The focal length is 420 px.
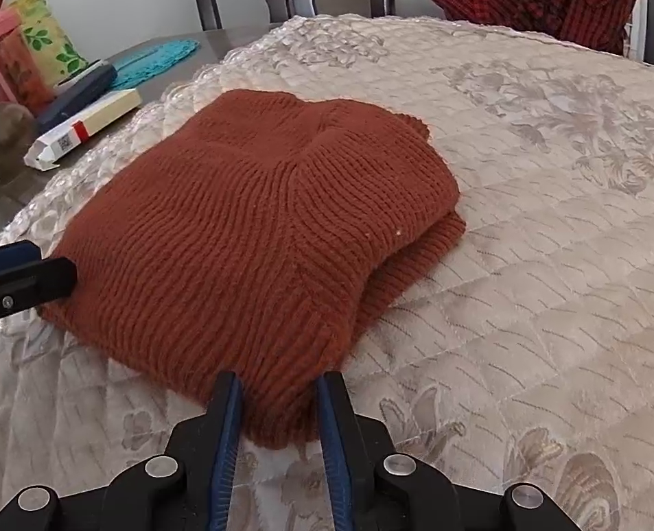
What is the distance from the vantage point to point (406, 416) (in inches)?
5.60

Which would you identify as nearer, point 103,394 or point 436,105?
point 103,394

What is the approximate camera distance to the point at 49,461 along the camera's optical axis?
138 mm

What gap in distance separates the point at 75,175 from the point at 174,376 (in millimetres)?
264

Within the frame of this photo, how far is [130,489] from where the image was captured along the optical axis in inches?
2.49

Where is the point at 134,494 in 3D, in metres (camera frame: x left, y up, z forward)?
(0.034, -0.042, 0.062)

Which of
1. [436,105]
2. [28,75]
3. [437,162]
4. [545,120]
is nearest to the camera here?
[437,162]

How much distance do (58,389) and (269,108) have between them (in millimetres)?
212

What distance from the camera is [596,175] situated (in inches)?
8.58

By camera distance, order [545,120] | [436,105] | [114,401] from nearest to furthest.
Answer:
[114,401]
[545,120]
[436,105]

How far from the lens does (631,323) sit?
0.498ft

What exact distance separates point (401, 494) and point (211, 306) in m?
0.093

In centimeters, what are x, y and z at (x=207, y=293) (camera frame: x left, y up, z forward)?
(4.2, -1.0, 14.2)

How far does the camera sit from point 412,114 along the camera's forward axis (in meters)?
0.289

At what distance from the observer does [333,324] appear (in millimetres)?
133

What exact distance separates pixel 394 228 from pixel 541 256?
0.083 m

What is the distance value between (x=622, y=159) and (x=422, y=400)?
218 mm

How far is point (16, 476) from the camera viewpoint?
13.2 centimetres

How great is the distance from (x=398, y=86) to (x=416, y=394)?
26.7 centimetres

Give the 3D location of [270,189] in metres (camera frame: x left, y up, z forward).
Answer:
(0.024, 0.032, 0.177)

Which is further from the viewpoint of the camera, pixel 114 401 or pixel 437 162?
pixel 437 162

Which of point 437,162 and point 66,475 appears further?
point 437,162

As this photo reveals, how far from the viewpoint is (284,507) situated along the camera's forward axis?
4.87 inches
